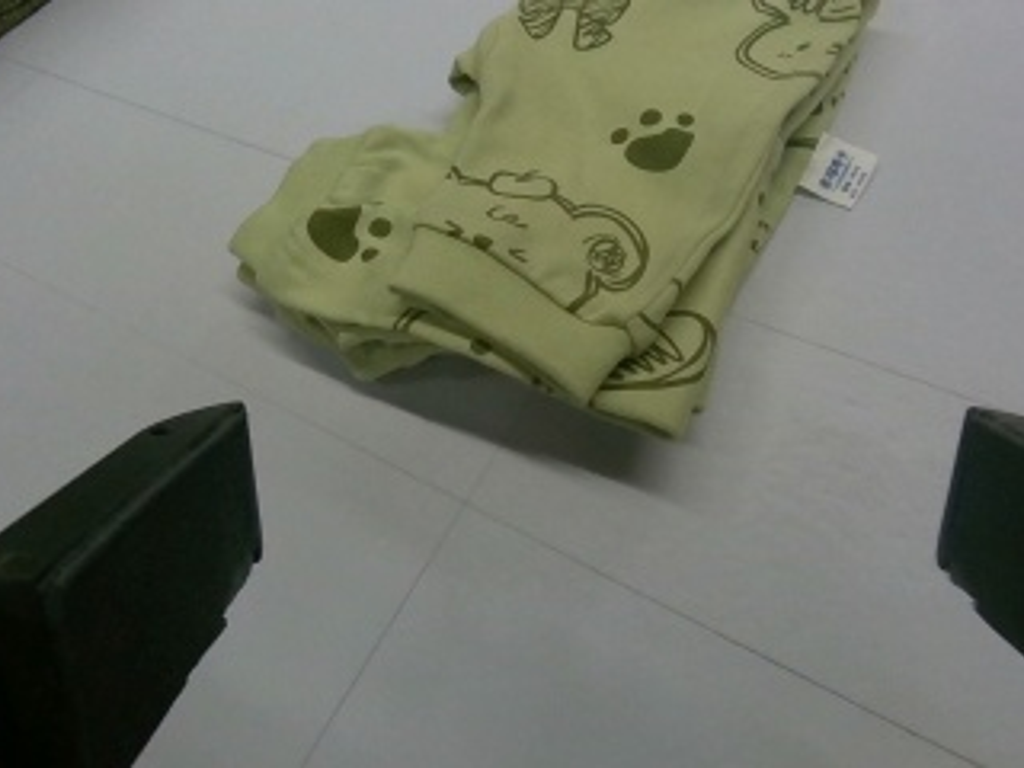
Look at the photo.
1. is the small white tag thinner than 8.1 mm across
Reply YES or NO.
NO
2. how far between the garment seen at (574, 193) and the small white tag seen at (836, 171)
98 mm
